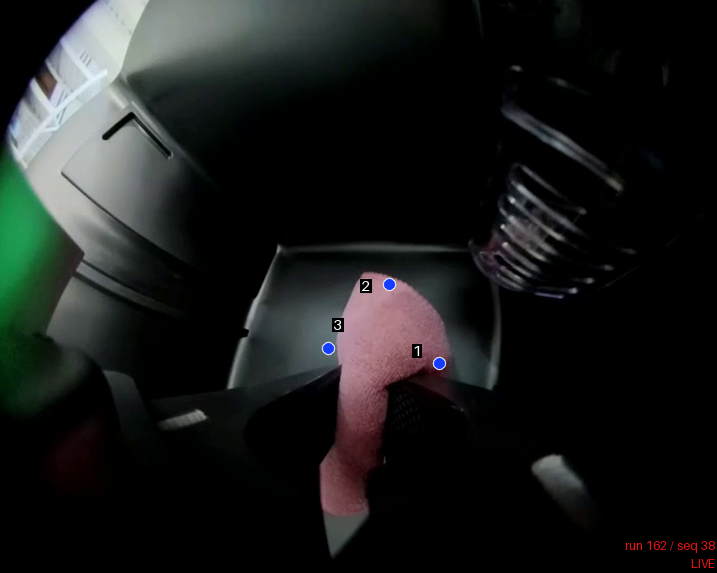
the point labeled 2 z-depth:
0.106 metres.
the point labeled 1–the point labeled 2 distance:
0.057 metres.
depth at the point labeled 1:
0.088 metres.
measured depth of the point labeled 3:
0.168 metres.
